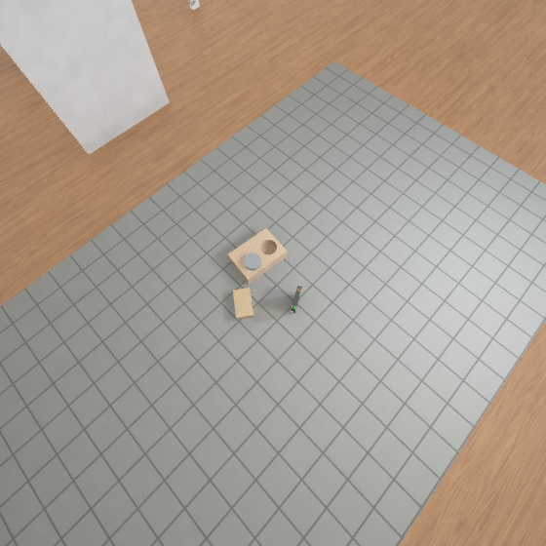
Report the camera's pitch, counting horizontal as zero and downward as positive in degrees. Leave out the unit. 68
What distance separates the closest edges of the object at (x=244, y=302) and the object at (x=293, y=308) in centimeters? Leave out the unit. 8
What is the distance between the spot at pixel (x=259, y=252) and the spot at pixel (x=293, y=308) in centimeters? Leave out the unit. 15
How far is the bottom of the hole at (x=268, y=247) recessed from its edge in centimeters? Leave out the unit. 2
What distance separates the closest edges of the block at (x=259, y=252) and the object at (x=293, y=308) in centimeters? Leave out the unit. 8
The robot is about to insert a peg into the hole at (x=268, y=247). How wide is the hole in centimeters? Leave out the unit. 4
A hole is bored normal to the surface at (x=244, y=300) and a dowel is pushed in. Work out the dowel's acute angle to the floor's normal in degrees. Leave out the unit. 0
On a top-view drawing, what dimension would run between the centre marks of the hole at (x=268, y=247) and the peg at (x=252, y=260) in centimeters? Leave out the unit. 5
